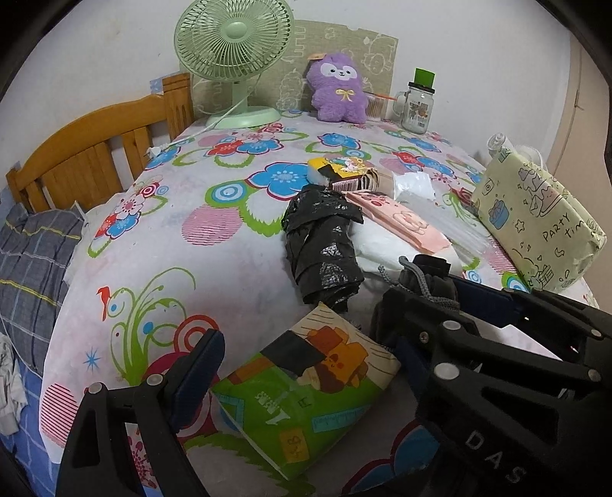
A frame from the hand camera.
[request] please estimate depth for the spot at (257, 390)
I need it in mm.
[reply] About 85 millimetres
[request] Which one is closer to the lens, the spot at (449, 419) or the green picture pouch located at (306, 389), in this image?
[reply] The spot at (449, 419)
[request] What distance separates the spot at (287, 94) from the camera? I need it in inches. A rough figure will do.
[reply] About 20 inches
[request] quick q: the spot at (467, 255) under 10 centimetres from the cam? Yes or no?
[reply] No
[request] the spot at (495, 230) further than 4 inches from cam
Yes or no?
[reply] Yes
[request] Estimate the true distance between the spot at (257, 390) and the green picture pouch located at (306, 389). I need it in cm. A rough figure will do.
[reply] About 2 centimetres
